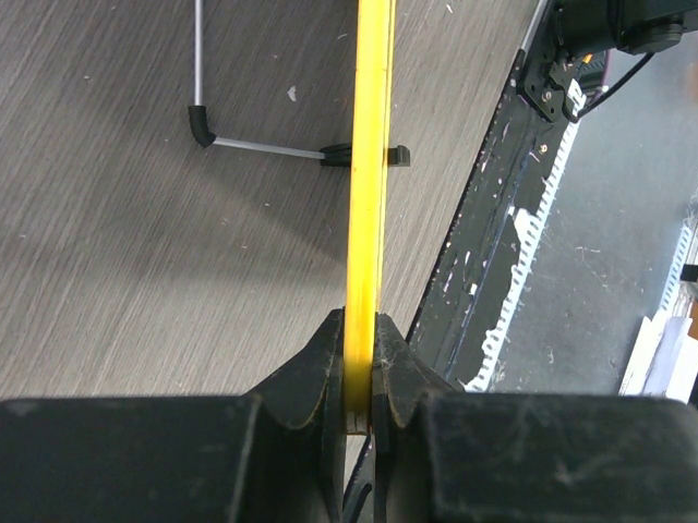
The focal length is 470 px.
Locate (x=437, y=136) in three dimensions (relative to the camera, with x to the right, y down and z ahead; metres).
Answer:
(0.081, -0.113, 0.426)

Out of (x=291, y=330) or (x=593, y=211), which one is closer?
(x=291, y=330)

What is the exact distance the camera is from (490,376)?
49.5cm

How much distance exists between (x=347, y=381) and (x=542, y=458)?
6.2 cm

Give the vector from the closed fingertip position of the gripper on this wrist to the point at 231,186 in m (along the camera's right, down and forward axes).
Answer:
(-0.082, -0.070, 0.176)

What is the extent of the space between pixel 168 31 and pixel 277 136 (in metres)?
0.09

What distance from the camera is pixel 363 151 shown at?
0.310 ft

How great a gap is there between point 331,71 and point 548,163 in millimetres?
286

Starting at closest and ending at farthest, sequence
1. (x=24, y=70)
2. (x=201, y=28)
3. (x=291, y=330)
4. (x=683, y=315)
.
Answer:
(x=24, y=70) → (x=201, y=28) → (x=291, y=330) → (x=683, y=315)

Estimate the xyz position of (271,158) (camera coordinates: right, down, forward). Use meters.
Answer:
(-0.055, -0.074, 0.339)

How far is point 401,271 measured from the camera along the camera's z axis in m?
0.42

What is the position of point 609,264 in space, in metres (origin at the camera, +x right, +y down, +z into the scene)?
(0.346, 0.004, 0.612)

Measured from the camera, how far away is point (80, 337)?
11.14 inches

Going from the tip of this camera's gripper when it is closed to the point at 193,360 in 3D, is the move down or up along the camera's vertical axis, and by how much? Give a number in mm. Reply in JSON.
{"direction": "down", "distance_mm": 48}

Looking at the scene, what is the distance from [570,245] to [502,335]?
0.502 feet

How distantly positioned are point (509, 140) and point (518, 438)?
49.3 centimetres

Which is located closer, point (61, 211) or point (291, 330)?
point (61, 211)

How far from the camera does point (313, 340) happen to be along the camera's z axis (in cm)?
11.5

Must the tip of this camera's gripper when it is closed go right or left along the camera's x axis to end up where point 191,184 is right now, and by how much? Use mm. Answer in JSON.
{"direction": "left", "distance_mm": 105}

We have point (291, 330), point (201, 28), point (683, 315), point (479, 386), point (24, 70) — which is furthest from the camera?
point (683, 315)

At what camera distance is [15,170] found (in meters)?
0.26

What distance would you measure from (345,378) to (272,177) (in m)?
0.27

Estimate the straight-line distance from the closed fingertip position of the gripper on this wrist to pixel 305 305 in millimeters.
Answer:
220

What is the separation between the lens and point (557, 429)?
33 mm

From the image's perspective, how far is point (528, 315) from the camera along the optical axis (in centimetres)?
52.3

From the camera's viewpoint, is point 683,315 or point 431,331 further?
point 683,315

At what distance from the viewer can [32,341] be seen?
27.0cm
